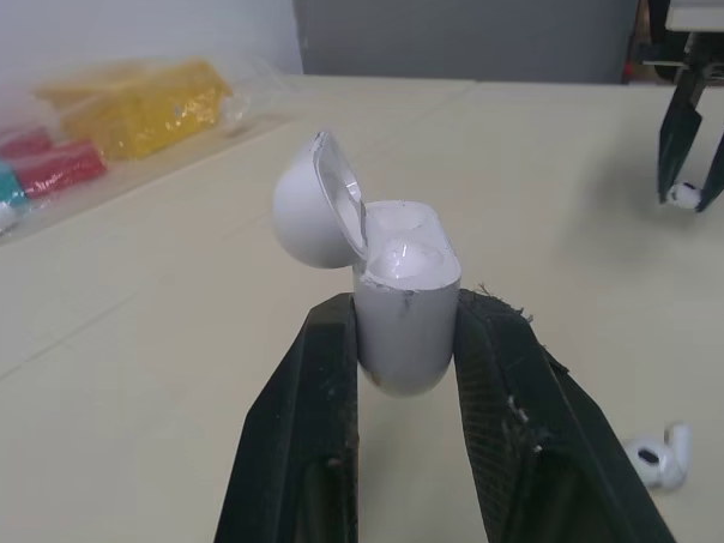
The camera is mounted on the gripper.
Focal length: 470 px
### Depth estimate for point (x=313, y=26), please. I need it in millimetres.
Estimated at 828 millimetres.

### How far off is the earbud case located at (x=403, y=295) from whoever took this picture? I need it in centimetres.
I'd say 7.9 centimetres.

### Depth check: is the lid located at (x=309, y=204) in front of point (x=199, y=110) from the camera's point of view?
yes

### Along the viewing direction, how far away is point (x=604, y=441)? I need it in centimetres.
About 6.1 centimetres from the camera.

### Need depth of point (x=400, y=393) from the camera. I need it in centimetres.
About 9.2 centimetres.

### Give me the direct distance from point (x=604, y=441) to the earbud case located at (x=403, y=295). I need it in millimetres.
The distance is about 36 millimetres.

